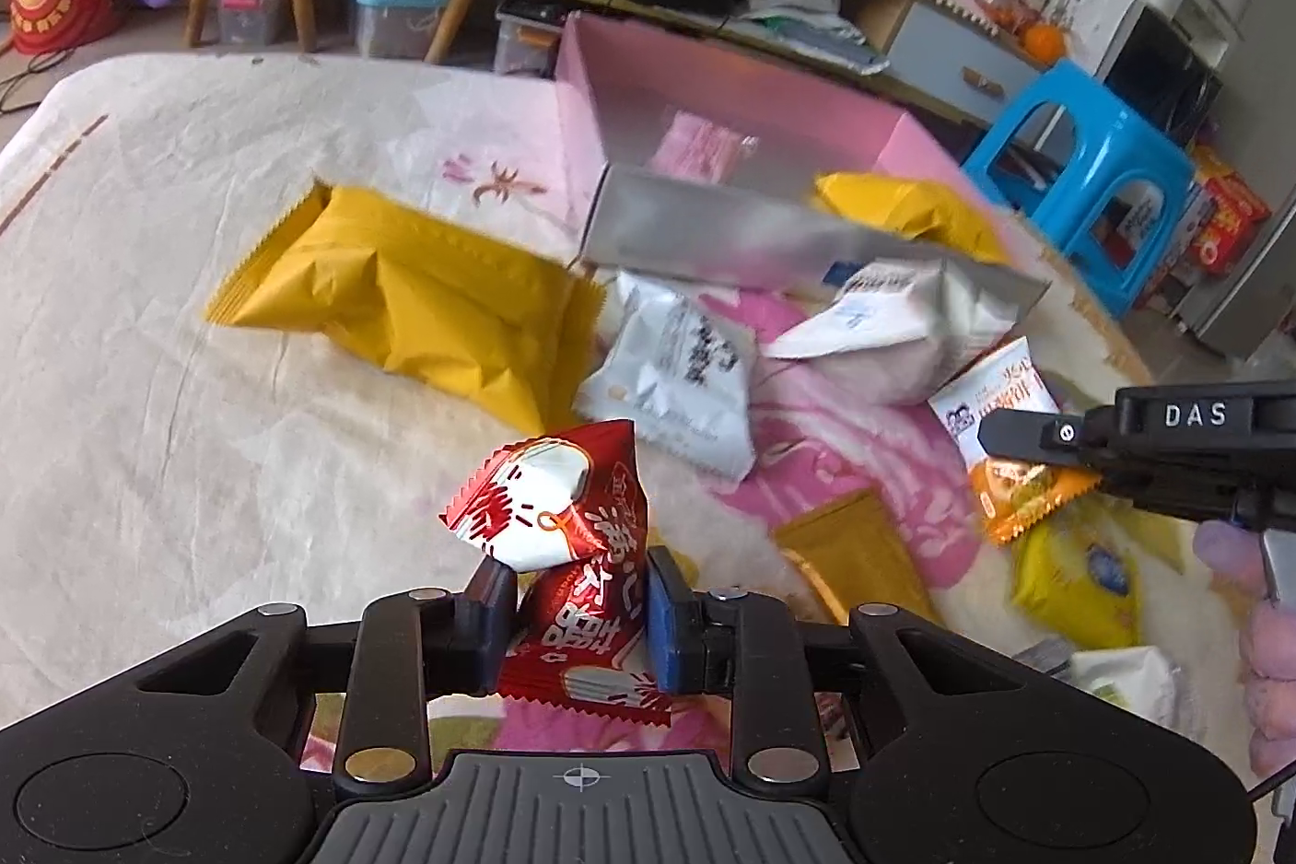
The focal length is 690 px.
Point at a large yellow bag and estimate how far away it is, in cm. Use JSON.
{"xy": [410, 305], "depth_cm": 19.1}
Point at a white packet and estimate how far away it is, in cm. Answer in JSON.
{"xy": [677, 369], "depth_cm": 22.9}
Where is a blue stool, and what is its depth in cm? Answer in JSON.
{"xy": [1082, 167], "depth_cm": 88.5}
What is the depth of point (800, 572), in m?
0.207
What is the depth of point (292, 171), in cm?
27.2
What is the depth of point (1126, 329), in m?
1.297
